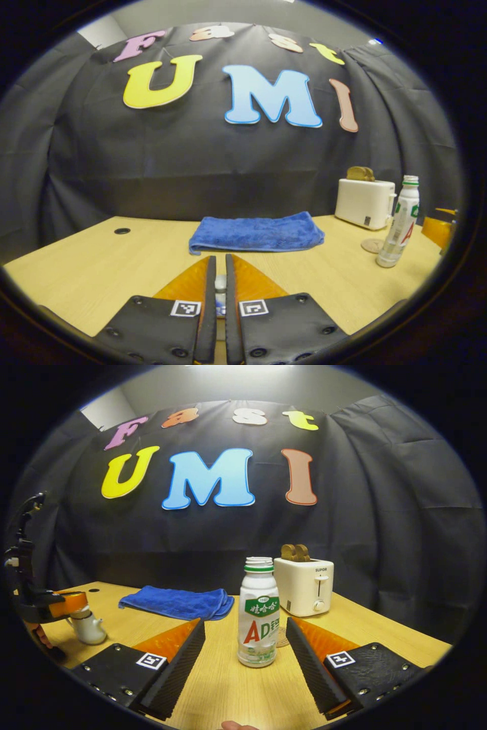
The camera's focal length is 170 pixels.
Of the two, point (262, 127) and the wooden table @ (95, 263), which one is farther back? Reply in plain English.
Point (262, 127).

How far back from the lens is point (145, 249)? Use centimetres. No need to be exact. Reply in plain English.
Its depth is about 33 cm.

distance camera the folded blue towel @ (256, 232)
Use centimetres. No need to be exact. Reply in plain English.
Roughly 42 cm from the viewpoint.

